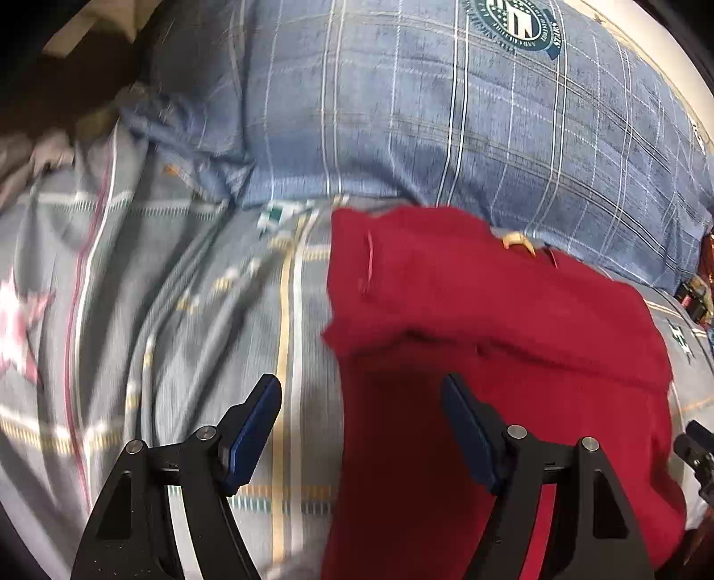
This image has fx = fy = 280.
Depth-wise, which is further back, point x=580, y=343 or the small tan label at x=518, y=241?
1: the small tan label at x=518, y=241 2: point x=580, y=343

1

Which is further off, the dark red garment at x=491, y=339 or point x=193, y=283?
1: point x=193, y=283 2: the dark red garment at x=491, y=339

1

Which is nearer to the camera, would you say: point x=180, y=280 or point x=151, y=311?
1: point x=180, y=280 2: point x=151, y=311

2

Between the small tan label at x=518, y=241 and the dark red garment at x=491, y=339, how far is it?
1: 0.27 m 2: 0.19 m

2

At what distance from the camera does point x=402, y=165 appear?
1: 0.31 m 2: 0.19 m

1

